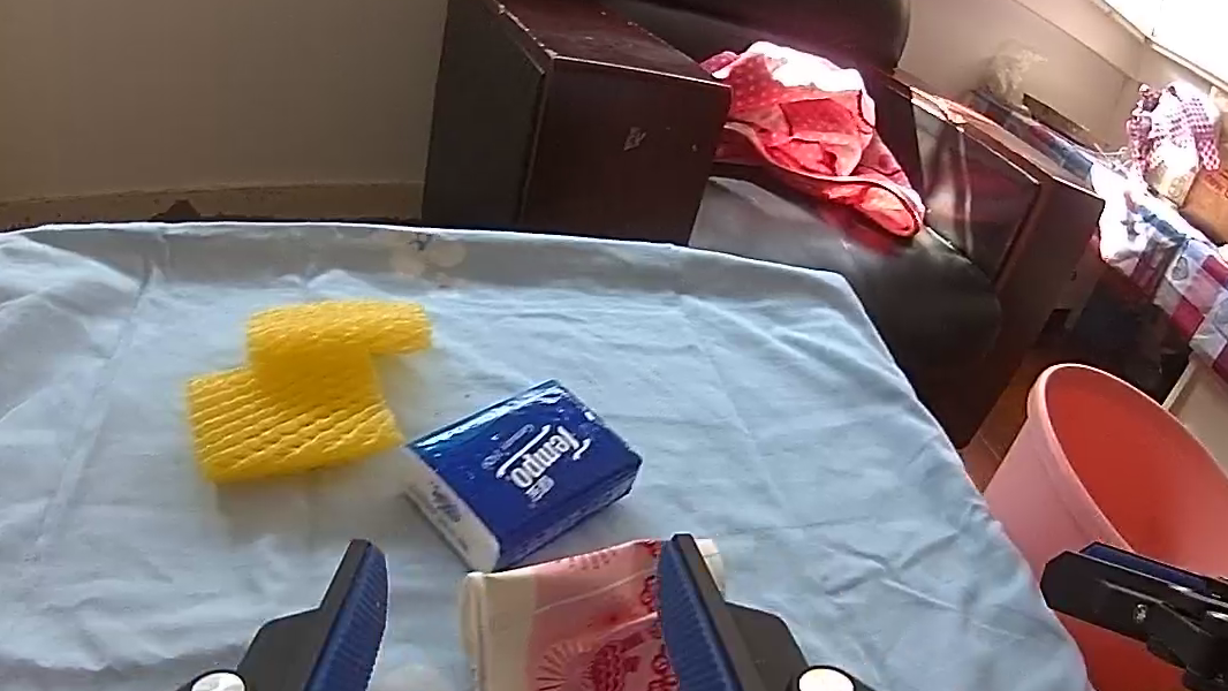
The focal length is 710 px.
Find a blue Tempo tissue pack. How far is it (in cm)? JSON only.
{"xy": [528, 465], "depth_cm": 24.8}
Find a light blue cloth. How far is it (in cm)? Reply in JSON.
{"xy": [95, 517], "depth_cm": 22.4}
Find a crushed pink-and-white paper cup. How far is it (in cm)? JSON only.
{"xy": [571, 651], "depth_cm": 19.2}
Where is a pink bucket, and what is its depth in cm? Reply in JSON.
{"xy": [1108, 472], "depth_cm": 38.7}
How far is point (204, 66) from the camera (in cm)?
108.6
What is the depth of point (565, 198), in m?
0.646
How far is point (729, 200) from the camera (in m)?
0.835
